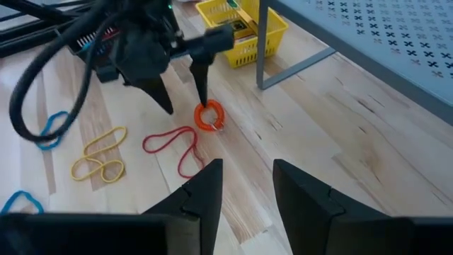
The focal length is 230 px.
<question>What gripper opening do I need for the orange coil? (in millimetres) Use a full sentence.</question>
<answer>The physical width of the orange coil comes out to 45 millimeters.</answer>
